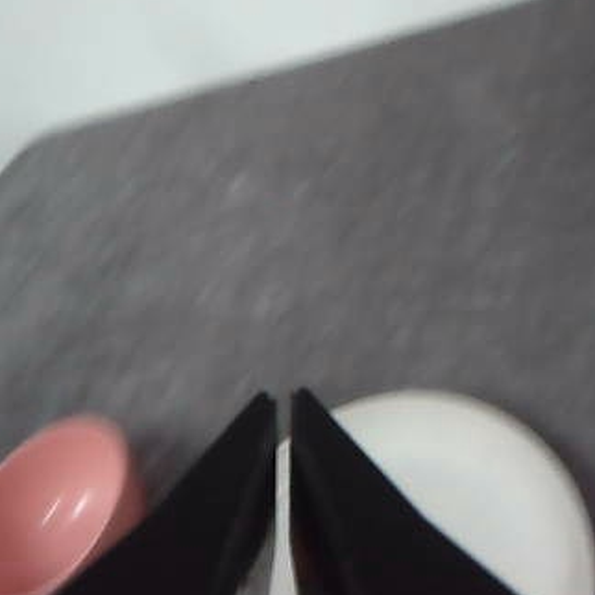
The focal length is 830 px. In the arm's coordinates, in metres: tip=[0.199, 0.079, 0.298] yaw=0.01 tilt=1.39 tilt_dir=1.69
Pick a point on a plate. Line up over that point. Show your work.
Plate: pixel (486, 501)
Spot straight below the gripper: below the image
Offset right in the image ≈ -0.036 m
Offset up in the image ≈ 0.187 m
Image right, in the arm's axes = (cos(yaw), sin(yaw)) = (cos(0.01), sin(0.01)) = (1.000, 0.010)
Image up, in the arm's axes = (-sin(yaw), cos(yaw)) = (-0.010, 1.000)
Move = offset right * image right + offset up * image up = -0.036 * (1.000, 0.010) + 0.187 * (-0.010, 1.000) = (-0.038, 0.187) m
Target = tip + move = (0.199, 0.079) + (-0.038, 0.187) = (0.161, 0.266) m
Length of the move = sqrt((-0.038)^2 + 0.187^2) = 0.191 m
Lined up before the move (within 0.02 m)? 0.191 >= 0.02, so no
